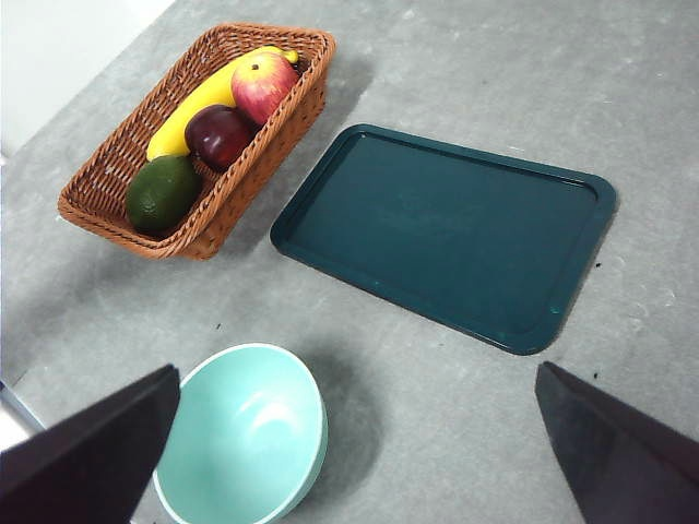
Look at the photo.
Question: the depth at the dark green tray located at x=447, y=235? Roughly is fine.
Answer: It's roughly 413 millimeters from the lens.

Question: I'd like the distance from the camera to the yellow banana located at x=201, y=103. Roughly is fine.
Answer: That's 541 millimeters.

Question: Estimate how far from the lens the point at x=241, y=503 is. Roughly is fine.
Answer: It's about 335 millimeters away.

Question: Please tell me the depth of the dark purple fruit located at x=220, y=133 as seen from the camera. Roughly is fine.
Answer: Its depth is about 484 millimeters.

